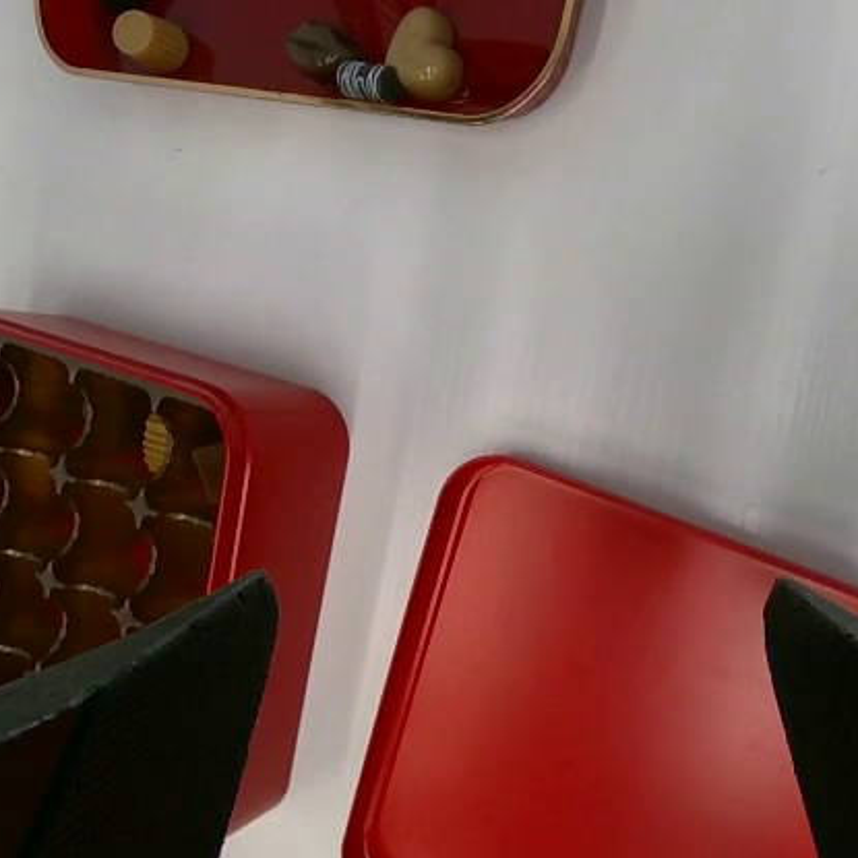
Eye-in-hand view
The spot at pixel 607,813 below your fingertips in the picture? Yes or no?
Yes
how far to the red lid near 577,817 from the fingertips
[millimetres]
Approx. 162 mm
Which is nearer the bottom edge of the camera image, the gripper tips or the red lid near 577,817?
The red lid near 577,817
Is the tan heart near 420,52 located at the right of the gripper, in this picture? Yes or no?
No
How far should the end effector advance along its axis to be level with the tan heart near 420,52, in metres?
Approx. 0.201 m
